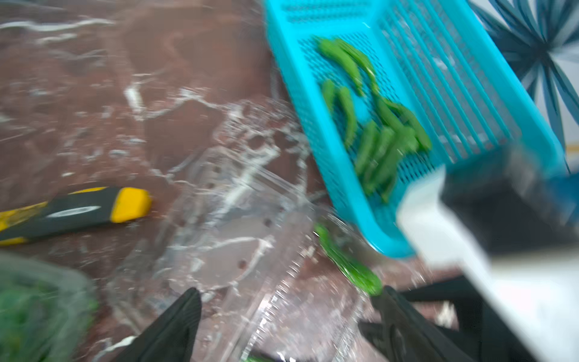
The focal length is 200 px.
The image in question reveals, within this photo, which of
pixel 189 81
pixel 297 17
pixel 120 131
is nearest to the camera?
pixel 120 131

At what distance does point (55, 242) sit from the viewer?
0.193m

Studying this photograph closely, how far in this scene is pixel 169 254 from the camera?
0.689 feet

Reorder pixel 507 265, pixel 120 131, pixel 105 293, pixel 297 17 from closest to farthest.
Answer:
pixel 507 265 → pixel 105 293 → pixel 120 131 → pixel 297 17

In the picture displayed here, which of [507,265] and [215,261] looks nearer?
[507,265]

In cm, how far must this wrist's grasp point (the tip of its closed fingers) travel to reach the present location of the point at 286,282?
14.1

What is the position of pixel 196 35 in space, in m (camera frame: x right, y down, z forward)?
(-0.133, -0.195, 0.292)

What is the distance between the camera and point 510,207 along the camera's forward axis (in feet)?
0.214

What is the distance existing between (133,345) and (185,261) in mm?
162

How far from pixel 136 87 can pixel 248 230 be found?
21.8 centimetres

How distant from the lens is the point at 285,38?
0.598ft

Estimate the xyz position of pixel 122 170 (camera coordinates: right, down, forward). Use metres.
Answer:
(-0.183, -0.010, 0.223)

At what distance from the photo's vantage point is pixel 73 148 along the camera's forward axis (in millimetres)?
219

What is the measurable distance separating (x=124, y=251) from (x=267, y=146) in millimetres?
185

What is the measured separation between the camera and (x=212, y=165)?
0.801 ft

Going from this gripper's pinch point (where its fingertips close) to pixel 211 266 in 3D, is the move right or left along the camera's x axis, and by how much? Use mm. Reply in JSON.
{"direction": "left", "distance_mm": 82}

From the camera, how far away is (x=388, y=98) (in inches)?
12.94

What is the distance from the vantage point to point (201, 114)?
10.22 inches

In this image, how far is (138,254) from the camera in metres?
0.204

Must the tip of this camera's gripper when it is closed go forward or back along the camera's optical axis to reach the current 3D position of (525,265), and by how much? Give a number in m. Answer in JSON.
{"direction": "back", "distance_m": 0.026}

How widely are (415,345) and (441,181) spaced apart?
2.36 inches

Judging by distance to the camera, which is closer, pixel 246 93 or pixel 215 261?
pixel 215 261

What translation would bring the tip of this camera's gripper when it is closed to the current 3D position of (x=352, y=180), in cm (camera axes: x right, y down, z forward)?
(4.9, -5.1, 6.2)

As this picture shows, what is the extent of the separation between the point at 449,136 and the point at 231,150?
1.028ft

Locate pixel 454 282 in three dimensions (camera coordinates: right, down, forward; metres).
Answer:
(0.106, 0.061, 0.129)

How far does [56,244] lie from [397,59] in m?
0.497

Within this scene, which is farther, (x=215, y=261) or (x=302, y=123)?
(x=302, y=123)
